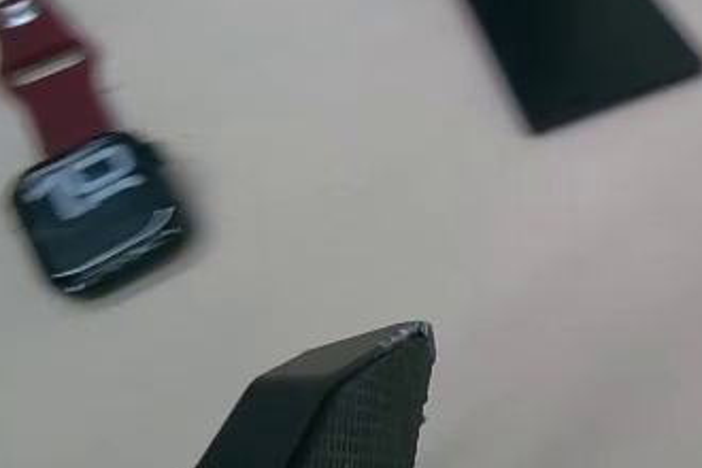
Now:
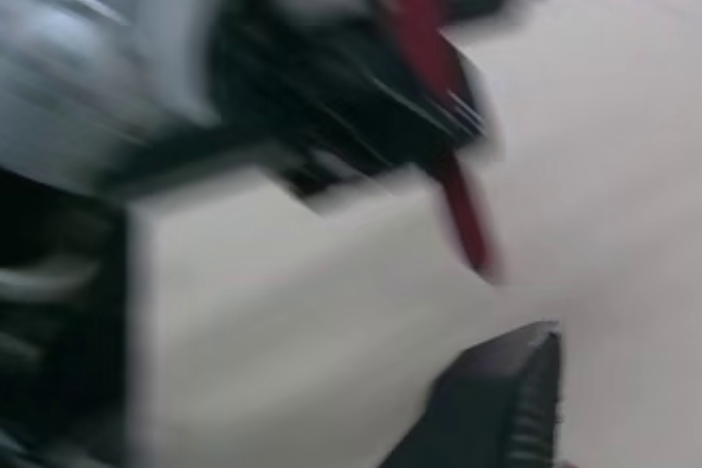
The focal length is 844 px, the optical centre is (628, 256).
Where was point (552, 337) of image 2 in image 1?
on the gripper
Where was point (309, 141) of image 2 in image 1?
out of view
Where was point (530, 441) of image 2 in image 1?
on the gripper
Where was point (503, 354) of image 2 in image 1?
on the gripper
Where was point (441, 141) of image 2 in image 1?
out of view
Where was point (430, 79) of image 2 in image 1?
out of view
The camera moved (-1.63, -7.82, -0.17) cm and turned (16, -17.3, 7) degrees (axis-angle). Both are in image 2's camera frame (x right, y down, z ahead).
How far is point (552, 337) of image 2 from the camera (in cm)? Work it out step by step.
Same point in image 1: it moves with the camera, so can't triangulate
Depth ≈ 9.6 cm
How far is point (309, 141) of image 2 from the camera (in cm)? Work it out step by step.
Same point in image 1: out of view, so can't triangulate
Depth ≈ 18.4 cm
